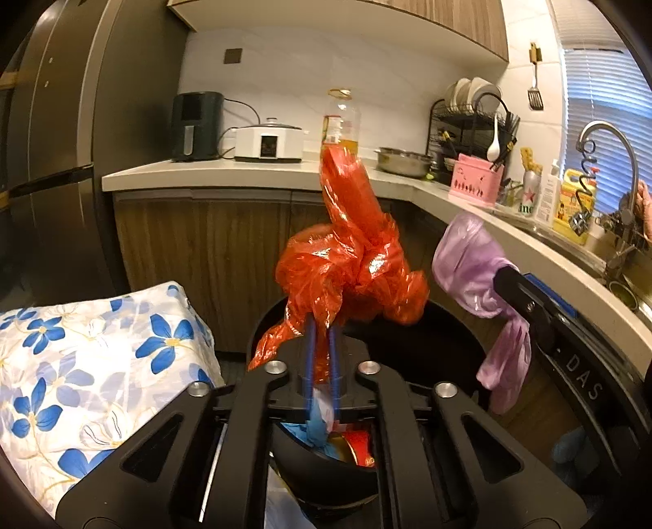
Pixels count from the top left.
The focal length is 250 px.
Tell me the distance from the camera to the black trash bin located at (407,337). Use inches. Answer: Approximately 11.7 in
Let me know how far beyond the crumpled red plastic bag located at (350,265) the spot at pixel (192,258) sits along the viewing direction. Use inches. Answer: Approximately 22.9 in
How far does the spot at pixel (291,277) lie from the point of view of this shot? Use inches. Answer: Approximately 4.8 in
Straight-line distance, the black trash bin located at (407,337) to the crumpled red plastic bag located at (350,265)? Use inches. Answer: Approximately 8.9 in
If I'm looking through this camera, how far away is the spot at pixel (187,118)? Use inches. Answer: Approximately 30.0 in
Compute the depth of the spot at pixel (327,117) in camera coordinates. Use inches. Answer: Approximately 34.7 in
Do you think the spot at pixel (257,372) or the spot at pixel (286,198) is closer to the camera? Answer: The spot at pixel (257,372)
